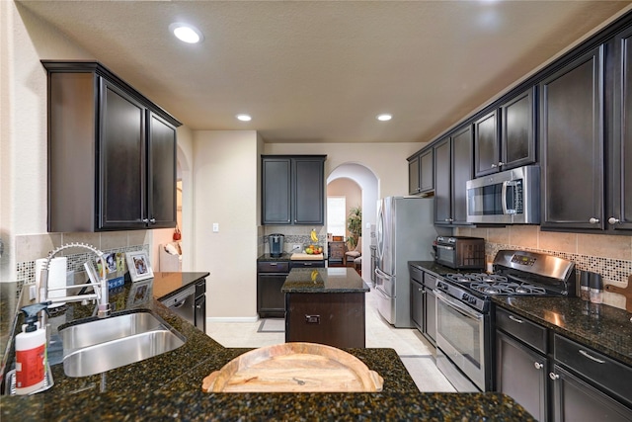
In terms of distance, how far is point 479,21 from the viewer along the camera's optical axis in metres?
1.73

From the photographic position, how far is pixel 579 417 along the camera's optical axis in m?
1.38

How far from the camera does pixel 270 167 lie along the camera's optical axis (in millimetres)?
4301

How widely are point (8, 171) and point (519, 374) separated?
324cm

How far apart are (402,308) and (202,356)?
306cm

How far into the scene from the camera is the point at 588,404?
1.33 m

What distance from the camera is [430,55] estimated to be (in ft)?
6.88

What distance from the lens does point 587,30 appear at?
184 cm

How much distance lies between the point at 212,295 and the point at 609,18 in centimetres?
457

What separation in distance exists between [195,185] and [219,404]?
12.7ft

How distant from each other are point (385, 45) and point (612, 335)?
2.09 m

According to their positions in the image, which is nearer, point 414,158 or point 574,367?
point 574,367

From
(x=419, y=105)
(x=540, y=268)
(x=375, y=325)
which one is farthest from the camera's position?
(x=375, y=325)

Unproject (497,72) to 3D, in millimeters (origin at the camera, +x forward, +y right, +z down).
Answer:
(2365, 1534, -1170)

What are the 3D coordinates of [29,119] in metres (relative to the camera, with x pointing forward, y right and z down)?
(1.63, -1.67, -0.54)

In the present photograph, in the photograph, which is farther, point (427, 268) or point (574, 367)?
point (427, 268)

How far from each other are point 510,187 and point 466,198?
786 millimetres

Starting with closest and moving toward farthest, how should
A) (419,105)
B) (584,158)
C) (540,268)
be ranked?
1. (584,158)
2. (540,268)
3. (419,105)

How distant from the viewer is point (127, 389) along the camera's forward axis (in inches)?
34.0

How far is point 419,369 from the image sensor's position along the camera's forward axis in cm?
270

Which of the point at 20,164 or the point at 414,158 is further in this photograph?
the point at 414,158

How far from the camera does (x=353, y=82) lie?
2512 millimetres

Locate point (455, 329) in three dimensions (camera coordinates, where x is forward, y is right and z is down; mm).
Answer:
(2393, 1197, 1015)
